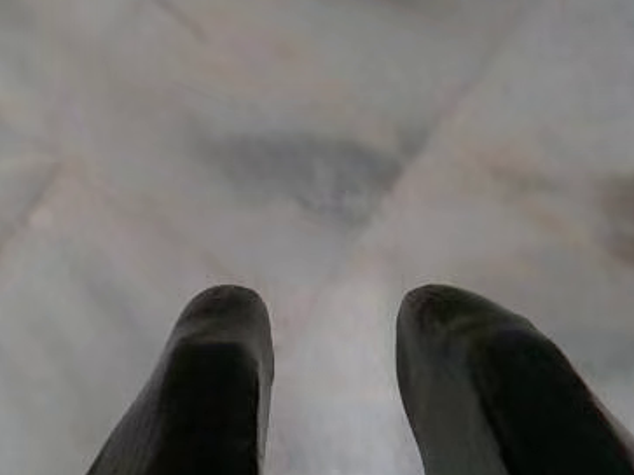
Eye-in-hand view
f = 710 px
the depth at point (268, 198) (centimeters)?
The distance between the lens and point (268, 198) is 69.3 cm.
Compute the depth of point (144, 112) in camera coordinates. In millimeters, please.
In camera coordinates, point (144, 112) has a depth of 709 mm.
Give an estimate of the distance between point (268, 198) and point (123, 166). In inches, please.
The real-world distance between point (268, 198) and point (123, 166) is approximately 5.9 in.
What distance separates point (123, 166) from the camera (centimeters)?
Relative to the camera, point (123, 166) sits at a depth of 69.3 cm.
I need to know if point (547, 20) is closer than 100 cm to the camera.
Yes
